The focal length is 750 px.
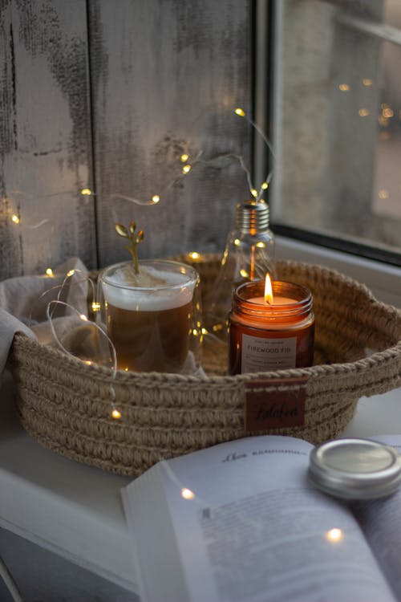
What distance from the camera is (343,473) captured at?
1.92 feet

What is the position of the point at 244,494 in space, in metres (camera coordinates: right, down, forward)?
(0.03, 0.15, 0.59)

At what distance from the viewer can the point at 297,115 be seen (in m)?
1.22

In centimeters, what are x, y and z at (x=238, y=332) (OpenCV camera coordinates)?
(4, 3, 77)

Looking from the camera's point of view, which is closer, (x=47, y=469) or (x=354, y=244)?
(x=47, y=469)

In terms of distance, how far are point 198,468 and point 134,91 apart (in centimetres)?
53

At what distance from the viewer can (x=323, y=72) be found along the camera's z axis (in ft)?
4.00

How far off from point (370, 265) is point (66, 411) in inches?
20.8

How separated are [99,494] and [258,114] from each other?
67 cm

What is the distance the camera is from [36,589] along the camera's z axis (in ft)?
2.39

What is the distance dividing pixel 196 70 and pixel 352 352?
0.44 m

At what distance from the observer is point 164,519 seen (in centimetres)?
58

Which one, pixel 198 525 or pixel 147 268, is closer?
pixel 198 525

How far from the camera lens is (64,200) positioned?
926mm

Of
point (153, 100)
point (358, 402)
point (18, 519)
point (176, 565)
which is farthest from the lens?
point (153, 100)

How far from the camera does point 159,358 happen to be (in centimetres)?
79

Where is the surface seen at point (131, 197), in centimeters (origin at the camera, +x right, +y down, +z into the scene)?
(-9, -14, 99)

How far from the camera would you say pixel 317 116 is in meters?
1.24

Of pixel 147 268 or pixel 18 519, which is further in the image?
pixel 147 268

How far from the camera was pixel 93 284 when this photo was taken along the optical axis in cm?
87

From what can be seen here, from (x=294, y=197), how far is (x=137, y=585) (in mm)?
805

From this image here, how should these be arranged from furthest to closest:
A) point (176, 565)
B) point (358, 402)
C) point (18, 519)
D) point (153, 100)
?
1. point (153, 100)
2. point (358, 402)
3. point (18, 519)
4. point (176, 565)

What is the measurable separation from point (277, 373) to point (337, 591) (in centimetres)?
19
